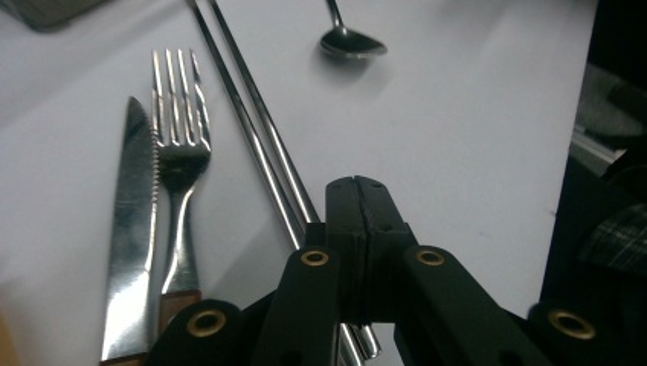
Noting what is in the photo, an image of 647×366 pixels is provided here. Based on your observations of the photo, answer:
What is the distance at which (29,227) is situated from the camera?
12.2 centimetres

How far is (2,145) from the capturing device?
135mm

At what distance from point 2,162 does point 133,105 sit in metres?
0.05

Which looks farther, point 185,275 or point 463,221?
point 463,221

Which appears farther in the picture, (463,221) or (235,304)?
(463,221)

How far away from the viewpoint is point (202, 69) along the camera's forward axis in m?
0.17

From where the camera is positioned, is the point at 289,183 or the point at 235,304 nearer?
the point at 235,304

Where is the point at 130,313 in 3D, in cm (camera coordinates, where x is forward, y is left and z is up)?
(10.9, 6.4, -4.3)

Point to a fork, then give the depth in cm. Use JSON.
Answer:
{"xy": [176, 153], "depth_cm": 14.2}

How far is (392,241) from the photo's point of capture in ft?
0.24

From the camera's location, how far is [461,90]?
0.20m

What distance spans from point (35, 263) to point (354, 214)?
0.12m

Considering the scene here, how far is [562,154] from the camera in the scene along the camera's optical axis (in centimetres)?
19.0

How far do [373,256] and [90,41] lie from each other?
0.18m

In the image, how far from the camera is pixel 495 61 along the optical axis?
0.724ft

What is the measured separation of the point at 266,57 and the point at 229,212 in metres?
0.10

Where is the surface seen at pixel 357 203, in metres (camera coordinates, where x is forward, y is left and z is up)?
(0.088, -0.009, -0.005)

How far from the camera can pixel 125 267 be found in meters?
0.12
